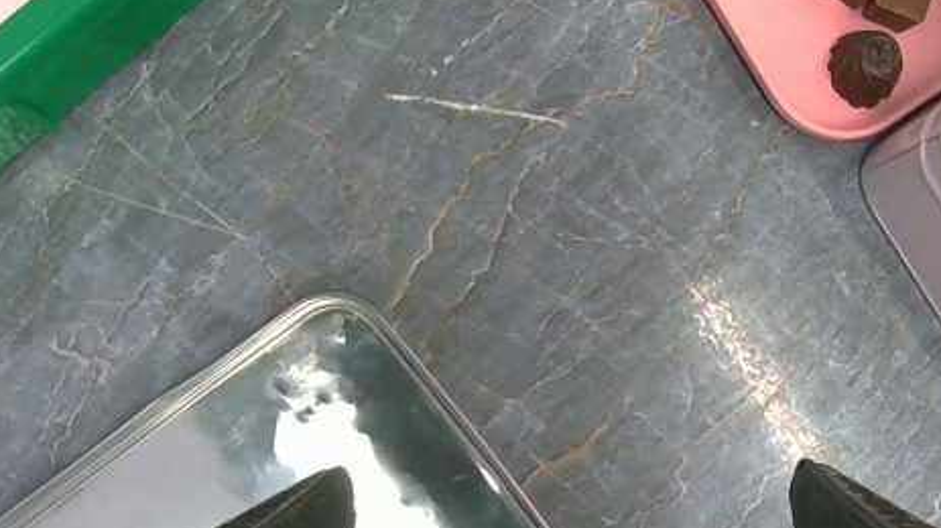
gripper has to go left to reach the pink tray at <783, 23>? True or false?

false

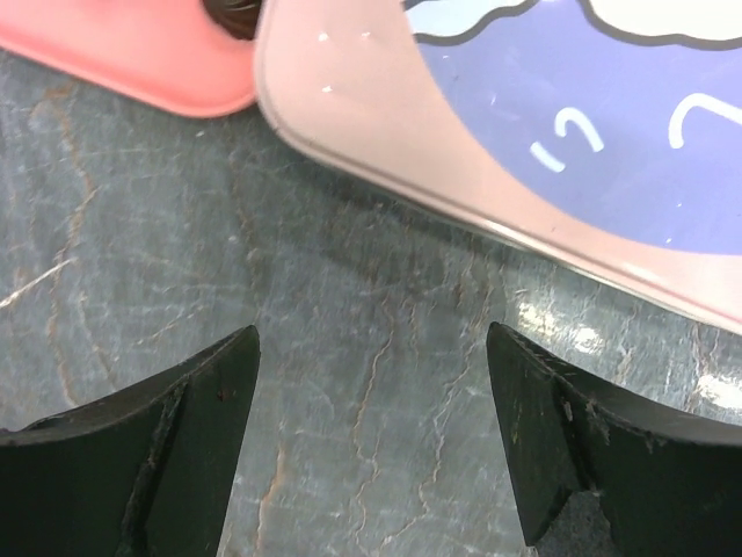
gripper has to go left to reach the chocolate at <235, 16>? True or false?

true

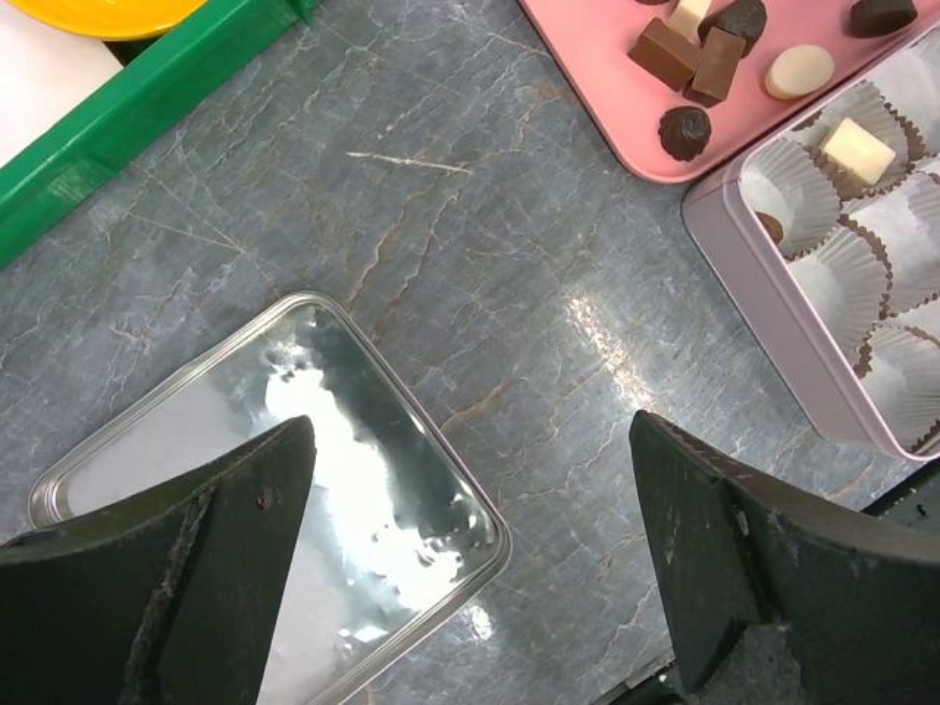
gripper has to go left to reach the pink tray at <589, 35>? True or false?

false

